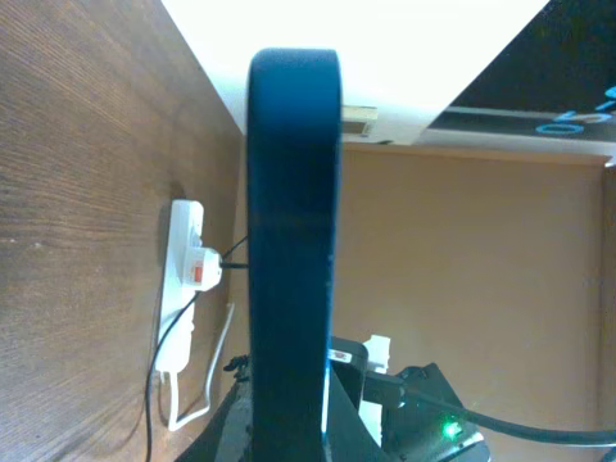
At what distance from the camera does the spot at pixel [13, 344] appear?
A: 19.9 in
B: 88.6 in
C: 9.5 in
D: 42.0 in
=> C
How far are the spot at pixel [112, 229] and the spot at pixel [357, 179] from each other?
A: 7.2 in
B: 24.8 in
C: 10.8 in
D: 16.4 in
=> B
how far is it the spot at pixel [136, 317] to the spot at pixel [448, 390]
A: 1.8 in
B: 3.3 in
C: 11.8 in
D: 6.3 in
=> C
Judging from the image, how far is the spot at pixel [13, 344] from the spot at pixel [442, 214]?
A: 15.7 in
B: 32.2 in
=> B
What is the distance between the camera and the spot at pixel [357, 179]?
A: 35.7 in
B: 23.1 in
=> A
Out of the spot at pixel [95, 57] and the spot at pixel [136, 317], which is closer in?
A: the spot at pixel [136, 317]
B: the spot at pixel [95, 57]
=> B
